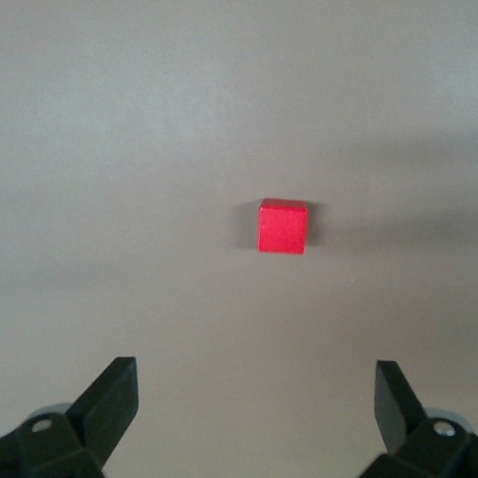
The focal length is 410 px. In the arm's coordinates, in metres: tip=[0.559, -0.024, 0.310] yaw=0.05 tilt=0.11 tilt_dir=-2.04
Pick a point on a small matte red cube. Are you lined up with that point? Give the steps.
Small matte red cube: at (282, 217)
Going straight down, the gripper lands at: (285, 244)
Gap right in the image ≈ -0.003 m
Gap up in the image ≈ 0.029 m
Image right, in the arm's axes = (cos(yaw), sin(yaw)) = (cos(0.05), sin(0.05)) = (0.999, 0.050)
Image up, in the arm's axes = (-sin(yaw), cos(yaw)) = (-0.050, 0.999)
Move = gap right · image right + gap up · image up = -0.003 · (0.999, 0.050) + 0.029 · (-0.050, 0.999) = (-0.004, 0.029) m
New position = tip + move = (0.559, -0.024) + (-0.004, 0.029) = (0.555, 0.005) m
Length of the move = √((-0.004)² + 0.029²) = 0.029 m
Lined up (within 0.02 m)? 0.029 ≥ 0.02, so no
